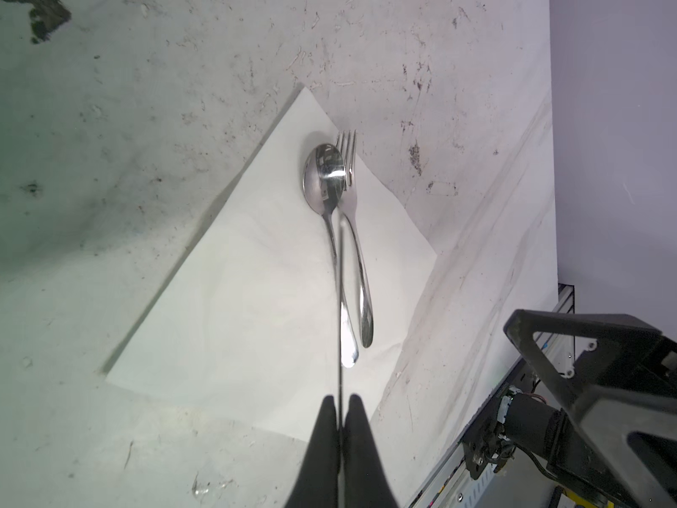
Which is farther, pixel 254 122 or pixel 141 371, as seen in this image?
pixel 254 122

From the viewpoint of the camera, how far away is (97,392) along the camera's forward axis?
0.147m

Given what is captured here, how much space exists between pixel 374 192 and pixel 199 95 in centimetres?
13.9

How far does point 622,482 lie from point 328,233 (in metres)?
0.185

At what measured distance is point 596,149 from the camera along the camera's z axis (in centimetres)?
46.1

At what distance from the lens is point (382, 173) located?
0.807 ft

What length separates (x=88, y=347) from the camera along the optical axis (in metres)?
0.143

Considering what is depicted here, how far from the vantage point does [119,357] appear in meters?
0.151

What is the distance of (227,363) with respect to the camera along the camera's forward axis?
183mm

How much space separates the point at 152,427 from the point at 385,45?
299 millimetres

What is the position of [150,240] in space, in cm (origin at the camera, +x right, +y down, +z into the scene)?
(-10.0, -0.7, 15.4)

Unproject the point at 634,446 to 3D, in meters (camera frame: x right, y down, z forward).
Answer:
(0.105, 0.064, 0.100)

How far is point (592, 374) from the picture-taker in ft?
0.539

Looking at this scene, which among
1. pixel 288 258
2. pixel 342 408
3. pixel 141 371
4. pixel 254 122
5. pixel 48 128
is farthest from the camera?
pixel 288 258

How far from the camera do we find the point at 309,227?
207mm

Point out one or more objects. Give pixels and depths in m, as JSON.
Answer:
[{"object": "paper napkin", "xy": [230, 308], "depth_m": 0.180}, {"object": "fork", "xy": [362, 282], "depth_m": 0.241}, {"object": "spoon", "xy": [324, 176], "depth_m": 0.193}]

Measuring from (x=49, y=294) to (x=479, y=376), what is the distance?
1.398 ft

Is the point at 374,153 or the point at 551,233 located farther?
the point at 551,233
